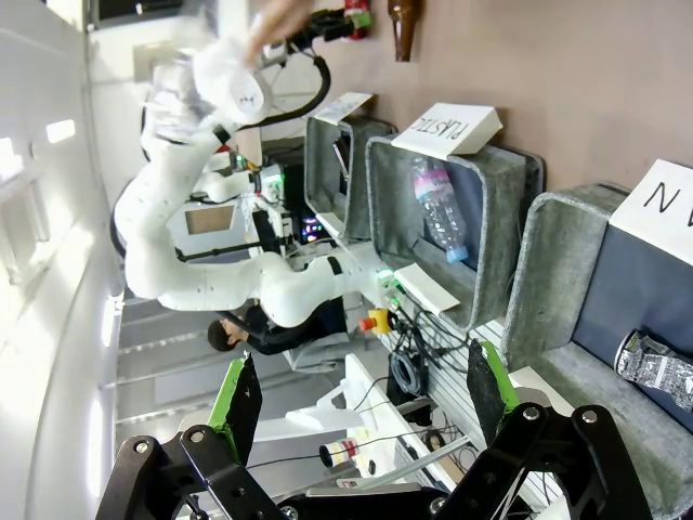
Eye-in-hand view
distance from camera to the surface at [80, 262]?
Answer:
144.5 in
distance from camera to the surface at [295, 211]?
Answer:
81.6 in
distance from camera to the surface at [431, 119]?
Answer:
20.3 in
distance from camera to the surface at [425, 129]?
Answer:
20.1 in
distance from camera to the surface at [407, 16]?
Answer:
20.8 in
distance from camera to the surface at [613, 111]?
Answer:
12.4 in
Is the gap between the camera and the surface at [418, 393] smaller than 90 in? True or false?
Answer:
true
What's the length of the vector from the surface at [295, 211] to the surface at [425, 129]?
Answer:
63.5 in
